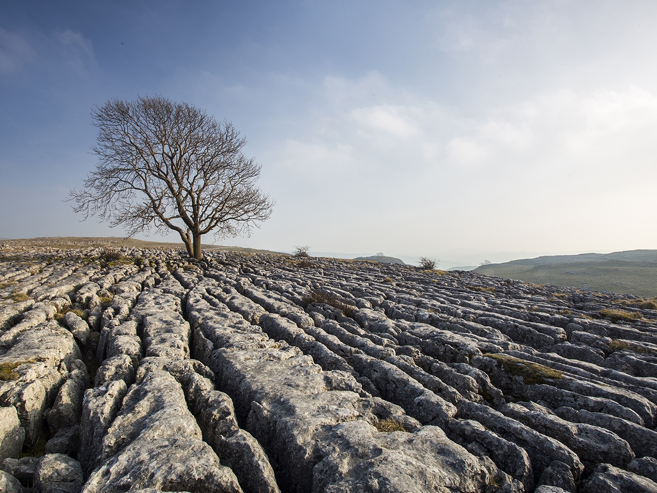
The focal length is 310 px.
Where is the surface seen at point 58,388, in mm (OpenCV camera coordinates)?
(-5184, 2735, 5791)

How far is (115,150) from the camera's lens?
25154 millimetres

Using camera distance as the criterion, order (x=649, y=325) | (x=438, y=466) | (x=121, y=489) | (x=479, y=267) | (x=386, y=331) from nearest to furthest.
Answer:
1. (x=121, y=489)
2. (x=438, y=466)
3. (x=386, y=331)
4. (x=649, y=325)
5. (x=479, y=267)

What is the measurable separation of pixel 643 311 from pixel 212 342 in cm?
1734

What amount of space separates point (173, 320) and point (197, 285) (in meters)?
6.70

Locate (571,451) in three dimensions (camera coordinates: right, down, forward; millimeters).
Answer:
(3299, 2790, 4363)

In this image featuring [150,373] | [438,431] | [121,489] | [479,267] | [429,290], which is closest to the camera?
[121,489]

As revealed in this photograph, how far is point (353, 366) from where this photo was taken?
23.5 ft

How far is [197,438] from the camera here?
4013mm

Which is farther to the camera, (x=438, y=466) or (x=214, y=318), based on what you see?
(x=214, y=318)

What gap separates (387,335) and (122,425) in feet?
22.1

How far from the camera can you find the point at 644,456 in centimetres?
455

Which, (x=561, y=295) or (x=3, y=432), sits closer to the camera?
(x=3, y=432)

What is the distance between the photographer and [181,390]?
5222mm

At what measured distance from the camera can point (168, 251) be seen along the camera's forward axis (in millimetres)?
38861

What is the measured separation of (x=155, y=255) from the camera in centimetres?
3090

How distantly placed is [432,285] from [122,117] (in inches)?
1078

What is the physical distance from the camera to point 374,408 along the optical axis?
17.2ft

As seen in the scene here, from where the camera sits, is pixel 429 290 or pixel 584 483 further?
pixel 429 290

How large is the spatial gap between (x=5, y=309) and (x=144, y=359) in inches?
252

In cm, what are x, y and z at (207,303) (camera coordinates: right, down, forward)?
(-467, 221, 1185)

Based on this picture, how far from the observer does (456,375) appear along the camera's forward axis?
6.51 m

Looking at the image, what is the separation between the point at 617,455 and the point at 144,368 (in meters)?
7.73
